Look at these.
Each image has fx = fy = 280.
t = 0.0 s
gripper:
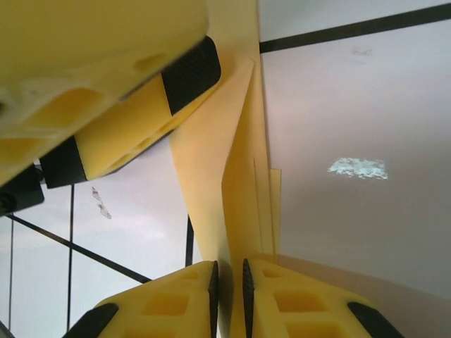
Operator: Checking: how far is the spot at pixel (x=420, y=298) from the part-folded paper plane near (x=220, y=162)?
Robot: Approximately 7.1 centimetres.
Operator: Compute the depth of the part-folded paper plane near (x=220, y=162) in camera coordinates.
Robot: About 10.2 centimetres from the camera.
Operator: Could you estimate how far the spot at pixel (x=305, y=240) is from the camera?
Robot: Roughly 8.8 centimetres from the viewpoint.
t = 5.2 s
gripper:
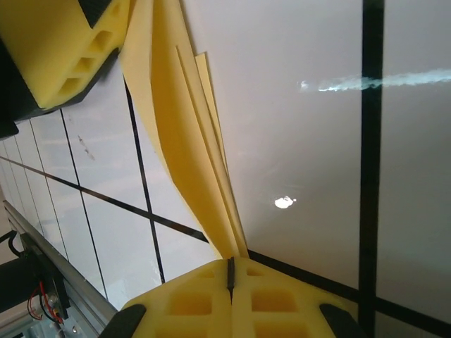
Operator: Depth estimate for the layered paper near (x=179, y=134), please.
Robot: The layered paper near (x=179, y=134) sits about 9.7 centimetres away.
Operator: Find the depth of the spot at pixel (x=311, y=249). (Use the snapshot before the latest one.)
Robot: The spot at pixel (x=311, y=249) sits about 8.7 centimetres away.
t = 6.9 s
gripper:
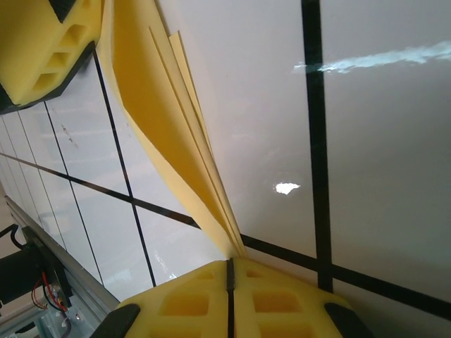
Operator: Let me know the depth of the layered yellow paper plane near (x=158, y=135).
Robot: 9.7 centimetres, roughly.
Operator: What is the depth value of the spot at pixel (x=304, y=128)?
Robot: The spot at pixel (x=304, y=128) sits about 6.2 centimetres away.
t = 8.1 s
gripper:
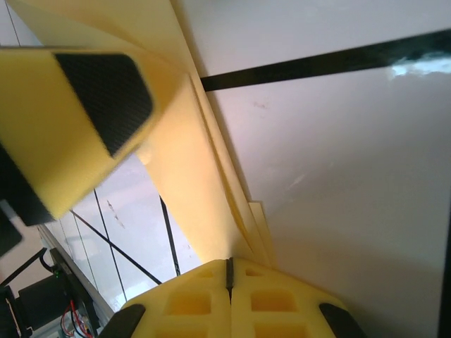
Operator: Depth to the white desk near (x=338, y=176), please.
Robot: Around 5.8 centimetres.
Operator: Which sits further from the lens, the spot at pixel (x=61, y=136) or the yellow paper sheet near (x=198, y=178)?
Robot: The more distant is the yellow paper sheet near (x=198, y=178).
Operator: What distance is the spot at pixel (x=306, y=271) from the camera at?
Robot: Around 7.3 centimetres.
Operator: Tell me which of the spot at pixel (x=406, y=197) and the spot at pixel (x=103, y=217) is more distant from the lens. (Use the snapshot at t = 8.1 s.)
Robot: The spot at pixel (x=103, y=217) is further.
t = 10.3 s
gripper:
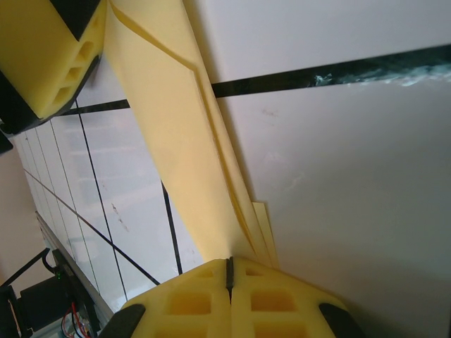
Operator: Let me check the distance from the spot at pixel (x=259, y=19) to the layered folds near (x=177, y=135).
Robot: Around 4.6 centimetres, point to point.
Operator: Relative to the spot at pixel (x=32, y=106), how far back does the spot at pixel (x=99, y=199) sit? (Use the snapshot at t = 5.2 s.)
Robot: 7.6 centimetres more distance.
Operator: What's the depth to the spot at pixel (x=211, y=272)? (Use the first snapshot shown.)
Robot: Somewhere near 8.0 centimetres.
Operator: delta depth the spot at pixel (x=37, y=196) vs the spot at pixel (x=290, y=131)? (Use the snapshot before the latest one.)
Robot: 2.4 centimetres.
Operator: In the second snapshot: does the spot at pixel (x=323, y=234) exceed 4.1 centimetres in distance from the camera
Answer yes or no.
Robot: yes
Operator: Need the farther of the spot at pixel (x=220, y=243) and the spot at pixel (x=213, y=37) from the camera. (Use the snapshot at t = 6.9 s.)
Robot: It would be the spot at pixel (x=220, y=243).
